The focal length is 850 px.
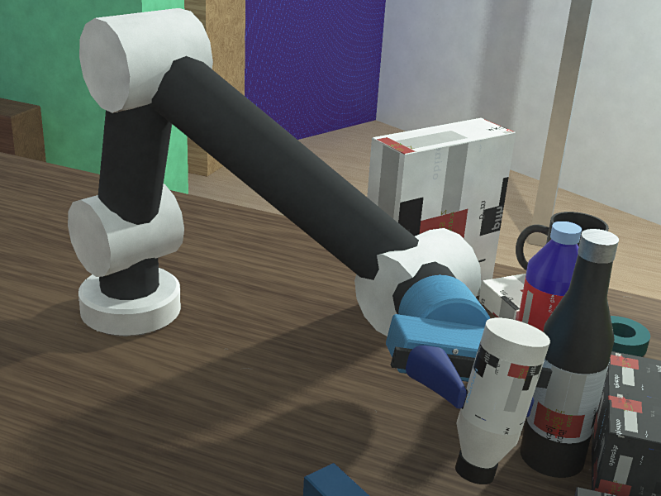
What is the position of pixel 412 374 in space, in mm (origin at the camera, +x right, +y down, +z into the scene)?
(64, 99, 664)

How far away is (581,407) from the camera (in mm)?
742

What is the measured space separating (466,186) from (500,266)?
21.1 centimetres

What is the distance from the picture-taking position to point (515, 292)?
3.363ft

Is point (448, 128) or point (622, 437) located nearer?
point (622, 437)

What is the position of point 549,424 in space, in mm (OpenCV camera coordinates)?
(196, 157, 757)

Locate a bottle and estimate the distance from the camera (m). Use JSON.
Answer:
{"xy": [498, 396], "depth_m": 0.599}

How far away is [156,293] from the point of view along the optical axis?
966 mm

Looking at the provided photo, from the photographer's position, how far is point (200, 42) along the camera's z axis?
0.81 meters

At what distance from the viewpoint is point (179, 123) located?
810 mm

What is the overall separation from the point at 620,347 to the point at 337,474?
41.1cm

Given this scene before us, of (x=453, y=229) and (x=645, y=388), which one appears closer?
(x=645, y=388)

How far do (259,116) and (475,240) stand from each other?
13.60 inches

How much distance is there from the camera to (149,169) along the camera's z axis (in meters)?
0.87

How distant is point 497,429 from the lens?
1.988ft

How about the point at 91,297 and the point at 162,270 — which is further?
the point at 162,270

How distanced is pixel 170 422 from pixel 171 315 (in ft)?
0.59

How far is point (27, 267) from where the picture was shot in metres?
1.07
